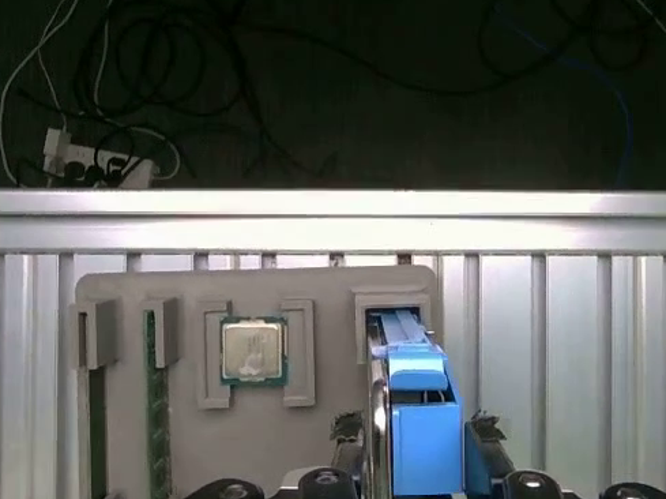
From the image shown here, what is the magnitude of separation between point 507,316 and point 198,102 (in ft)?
3.17

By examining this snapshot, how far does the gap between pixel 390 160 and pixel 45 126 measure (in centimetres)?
72.7

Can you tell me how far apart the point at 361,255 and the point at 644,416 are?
0.19 m

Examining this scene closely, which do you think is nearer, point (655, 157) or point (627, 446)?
point (627, 446)

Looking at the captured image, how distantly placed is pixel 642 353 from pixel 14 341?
367 millimetres

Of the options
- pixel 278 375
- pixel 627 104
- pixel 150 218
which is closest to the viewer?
pixel 278 375

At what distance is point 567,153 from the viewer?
1084 mm

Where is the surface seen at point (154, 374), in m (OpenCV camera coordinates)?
(-0.094, 0.066, 0.296)

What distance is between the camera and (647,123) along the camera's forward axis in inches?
42.18

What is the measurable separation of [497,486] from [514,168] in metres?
1.06

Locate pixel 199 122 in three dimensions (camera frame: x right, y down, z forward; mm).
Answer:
(-276, -265, 1131)

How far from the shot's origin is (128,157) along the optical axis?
1.14 metres

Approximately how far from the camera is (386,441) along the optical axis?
0.531 feet

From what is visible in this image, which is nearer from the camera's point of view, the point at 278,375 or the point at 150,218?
the point at 278,375

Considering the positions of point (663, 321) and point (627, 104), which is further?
point (627, 104)

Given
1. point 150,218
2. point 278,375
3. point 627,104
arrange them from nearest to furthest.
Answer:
point 278,375, point 150,218, point 627,104

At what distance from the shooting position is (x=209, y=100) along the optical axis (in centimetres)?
112.8

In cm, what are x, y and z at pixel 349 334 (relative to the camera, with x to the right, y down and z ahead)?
(1.0, 4.8, 31.0)

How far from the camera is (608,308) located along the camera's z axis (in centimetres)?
30.8

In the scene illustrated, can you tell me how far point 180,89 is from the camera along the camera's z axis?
1.13 m

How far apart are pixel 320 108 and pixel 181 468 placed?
899 mm

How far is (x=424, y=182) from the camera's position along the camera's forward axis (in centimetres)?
110.2

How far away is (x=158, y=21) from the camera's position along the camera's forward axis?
3.707ft
